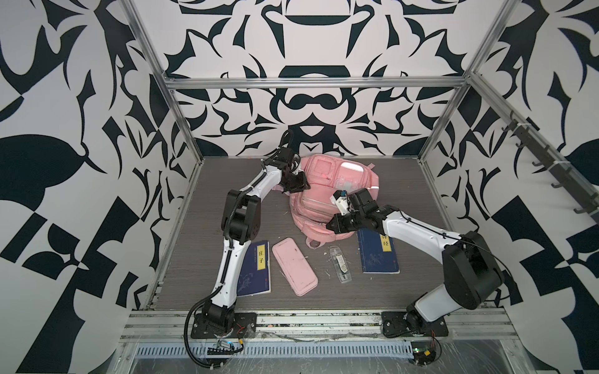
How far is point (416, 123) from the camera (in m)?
1.140
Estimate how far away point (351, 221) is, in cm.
76.2
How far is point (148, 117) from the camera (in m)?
0.882
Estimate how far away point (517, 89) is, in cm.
74.7
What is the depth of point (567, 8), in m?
0.606
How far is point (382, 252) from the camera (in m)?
0.909
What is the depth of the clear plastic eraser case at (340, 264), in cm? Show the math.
Endpoints: (334, 245), (347, 282)
True span ≈ 13.8 cm
Apparent span = sqrt((347 - 334)^2 + (282 - 245)^2) = 39 px
Focal length ≈ 240 px
Depth = focal length * true span / apparent span = 240 * 13.8 / 39 = 84.9 cm
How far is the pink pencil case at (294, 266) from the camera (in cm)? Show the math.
Endpoints: (280, 240), (309, 291)
True span ≈ 20.7 cm
Apparent span = sqrt((309 - 280)^2 + (291 - 240)^2) = 59 px
Depth = focal length * true span / apparent span = 240 * 20.7 / 59 = 84.2 cm
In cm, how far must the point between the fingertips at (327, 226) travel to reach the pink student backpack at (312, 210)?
11.9
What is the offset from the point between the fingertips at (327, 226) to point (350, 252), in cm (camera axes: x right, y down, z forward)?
9.3, 10.7, 3.6
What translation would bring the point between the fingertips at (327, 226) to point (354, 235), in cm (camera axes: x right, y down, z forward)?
11.9, 5.3, 8.1
